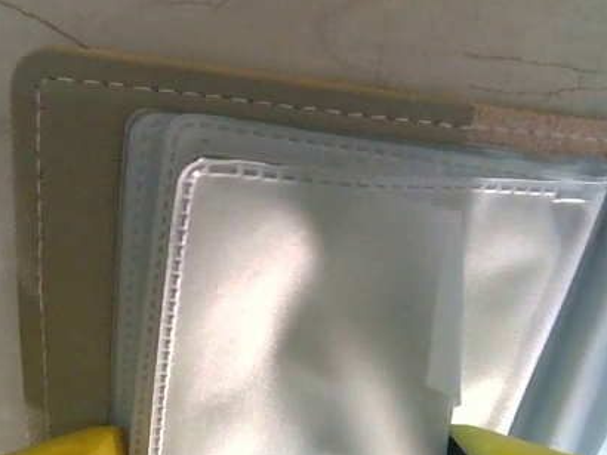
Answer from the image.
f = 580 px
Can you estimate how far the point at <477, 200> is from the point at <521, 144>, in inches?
0.5 in
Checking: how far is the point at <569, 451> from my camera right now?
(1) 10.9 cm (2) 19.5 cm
(1)
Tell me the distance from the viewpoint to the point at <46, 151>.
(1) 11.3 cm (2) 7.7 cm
(2)
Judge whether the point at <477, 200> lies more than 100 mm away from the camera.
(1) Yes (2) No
(2)
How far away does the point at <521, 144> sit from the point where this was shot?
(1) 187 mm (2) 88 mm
(2)
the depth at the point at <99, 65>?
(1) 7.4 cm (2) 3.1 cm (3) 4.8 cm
(1)
